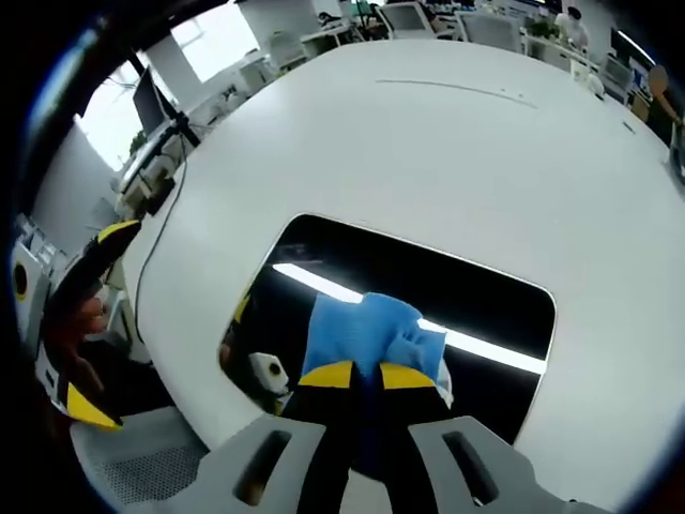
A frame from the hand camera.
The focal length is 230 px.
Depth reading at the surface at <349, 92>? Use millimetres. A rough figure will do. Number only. 324
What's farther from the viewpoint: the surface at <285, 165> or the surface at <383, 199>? surface at <285, 165>
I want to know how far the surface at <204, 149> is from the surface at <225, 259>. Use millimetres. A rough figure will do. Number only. 414
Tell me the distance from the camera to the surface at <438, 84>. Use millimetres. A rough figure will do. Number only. 281
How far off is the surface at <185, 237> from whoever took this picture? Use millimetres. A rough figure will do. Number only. 255
